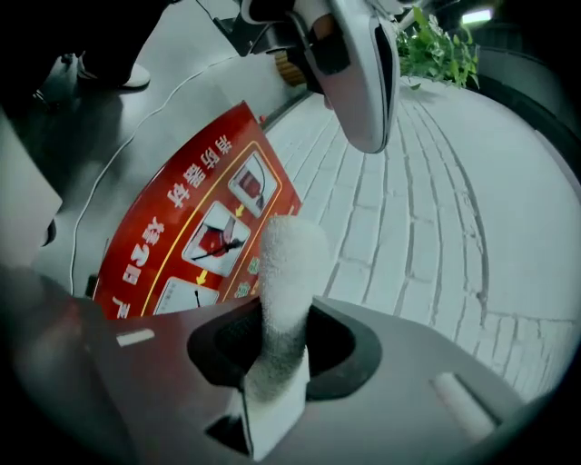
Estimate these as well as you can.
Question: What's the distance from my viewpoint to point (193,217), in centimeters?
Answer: It's 10.8 centimeters away.

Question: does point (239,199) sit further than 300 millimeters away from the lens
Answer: no

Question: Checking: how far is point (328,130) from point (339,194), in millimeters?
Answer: I get 400 millimeters.

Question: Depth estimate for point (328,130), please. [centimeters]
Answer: Depth: 51.4 centimeters.

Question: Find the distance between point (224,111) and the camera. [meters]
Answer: That's 0.575 meters.

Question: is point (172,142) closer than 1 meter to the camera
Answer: yes

